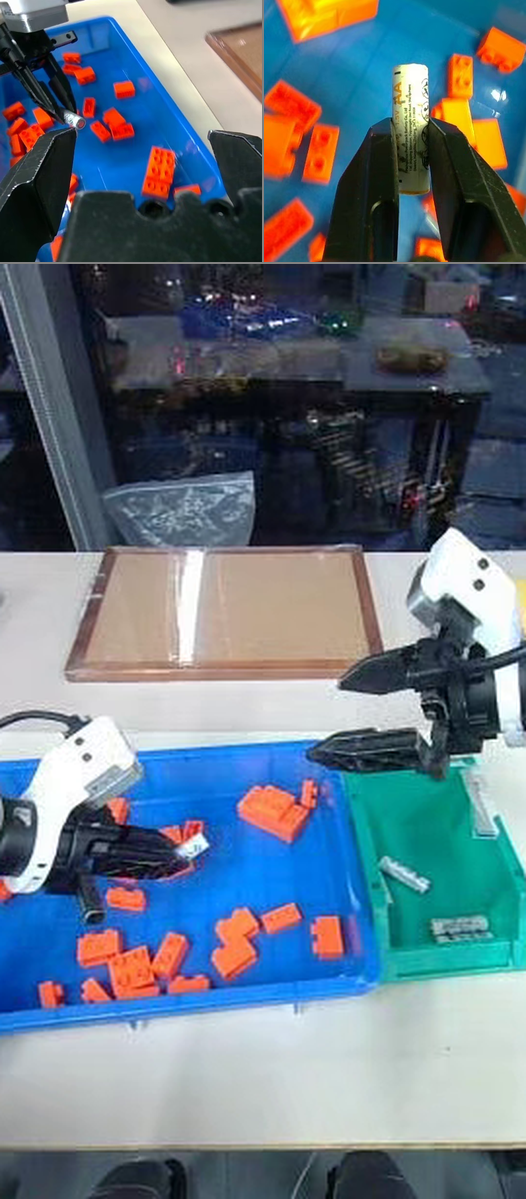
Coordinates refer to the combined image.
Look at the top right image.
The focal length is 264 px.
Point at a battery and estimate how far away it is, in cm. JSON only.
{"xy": [410, 119], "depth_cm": 9.7}
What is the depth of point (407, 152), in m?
0.096
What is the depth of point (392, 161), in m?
0.072
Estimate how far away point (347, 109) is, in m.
0.171
